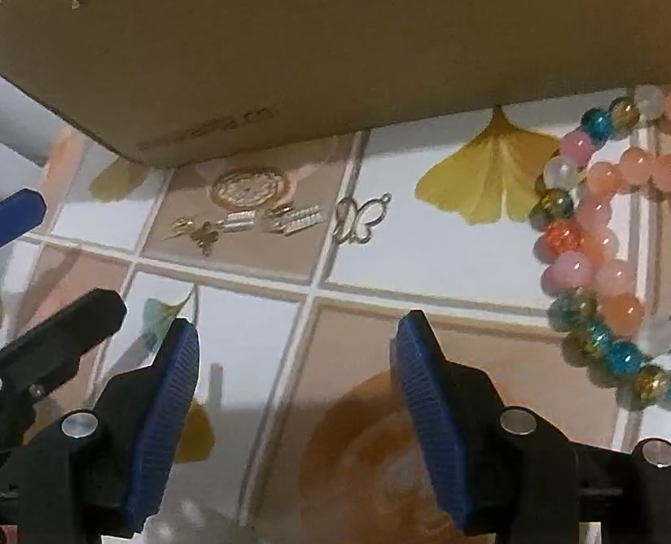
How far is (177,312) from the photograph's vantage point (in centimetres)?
18.6

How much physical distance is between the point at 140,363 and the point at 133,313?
24 millimetres

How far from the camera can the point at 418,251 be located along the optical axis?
0.15 metres

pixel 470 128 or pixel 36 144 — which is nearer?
pixel 470 128

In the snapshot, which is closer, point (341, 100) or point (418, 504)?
point (418, 504)

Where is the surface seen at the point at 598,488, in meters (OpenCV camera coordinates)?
(0.045, 0.038, 0.071)

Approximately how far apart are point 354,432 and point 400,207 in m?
0.07

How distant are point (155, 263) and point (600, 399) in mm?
174

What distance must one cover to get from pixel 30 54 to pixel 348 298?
0.14 m

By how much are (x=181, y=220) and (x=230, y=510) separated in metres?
0.12

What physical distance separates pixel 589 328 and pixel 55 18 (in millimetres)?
172

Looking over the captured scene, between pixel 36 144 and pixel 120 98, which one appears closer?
pixel 120 98

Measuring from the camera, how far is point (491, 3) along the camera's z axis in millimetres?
105

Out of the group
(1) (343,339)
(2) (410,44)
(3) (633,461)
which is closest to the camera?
(3) (633,461)

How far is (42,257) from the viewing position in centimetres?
25.6

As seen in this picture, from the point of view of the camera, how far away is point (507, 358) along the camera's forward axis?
0.12 metres

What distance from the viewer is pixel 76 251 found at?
0.24 metres

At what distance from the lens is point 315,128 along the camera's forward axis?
6.87 inches

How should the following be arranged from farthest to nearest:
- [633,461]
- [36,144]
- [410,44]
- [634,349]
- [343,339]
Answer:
1. [36,144]
2. [343,339]
3. [410,44]
4. [634,349]
5. [633,461]

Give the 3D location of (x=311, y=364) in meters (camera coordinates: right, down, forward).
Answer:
(-0.007, 0.028, 0.150)

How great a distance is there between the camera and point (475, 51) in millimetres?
124

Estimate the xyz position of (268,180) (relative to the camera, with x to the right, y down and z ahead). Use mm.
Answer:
(-25, -35, 187)

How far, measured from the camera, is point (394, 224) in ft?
0.50
